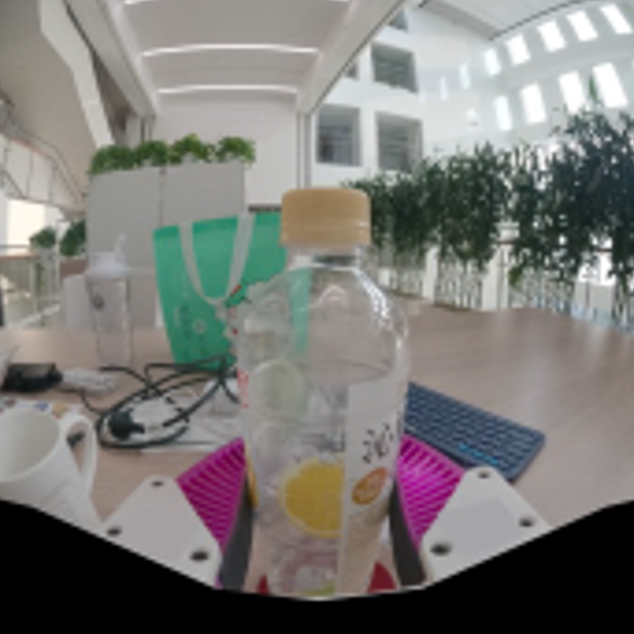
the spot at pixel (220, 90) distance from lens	736 centimeters
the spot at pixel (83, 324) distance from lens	83 centimeters
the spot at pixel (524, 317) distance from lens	91 centimeters
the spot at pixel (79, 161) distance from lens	485 centimeters
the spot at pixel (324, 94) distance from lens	715 centimeters
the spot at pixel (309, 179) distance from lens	866 centimeters
